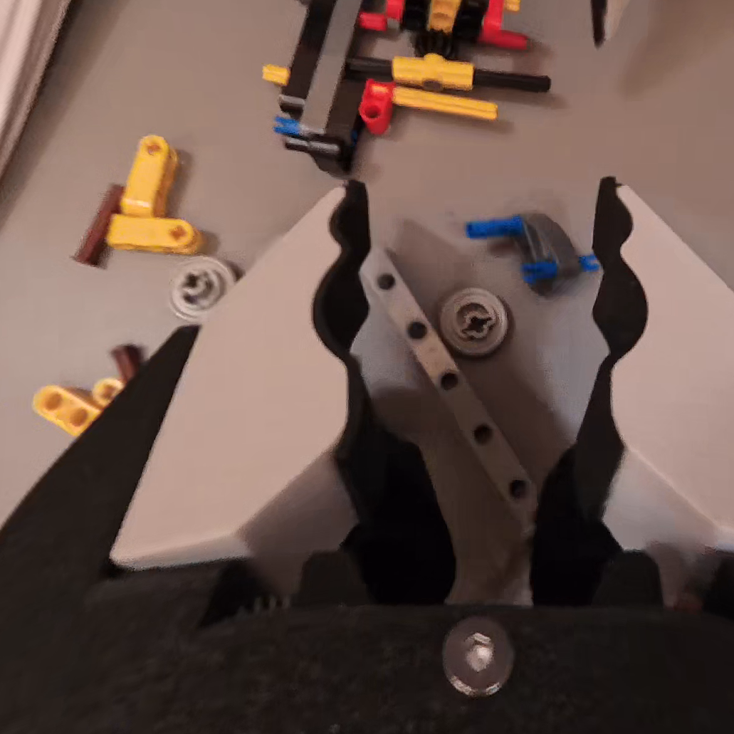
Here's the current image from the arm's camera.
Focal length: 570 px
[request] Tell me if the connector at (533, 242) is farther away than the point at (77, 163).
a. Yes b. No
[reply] b
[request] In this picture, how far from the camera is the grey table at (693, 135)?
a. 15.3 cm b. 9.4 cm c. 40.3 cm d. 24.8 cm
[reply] a
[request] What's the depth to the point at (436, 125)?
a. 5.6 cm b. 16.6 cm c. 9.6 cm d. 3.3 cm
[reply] b
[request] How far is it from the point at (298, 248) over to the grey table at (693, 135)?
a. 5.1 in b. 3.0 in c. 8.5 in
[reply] a
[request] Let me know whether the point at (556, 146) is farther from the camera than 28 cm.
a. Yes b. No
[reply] b
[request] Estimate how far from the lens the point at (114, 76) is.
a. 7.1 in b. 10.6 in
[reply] a
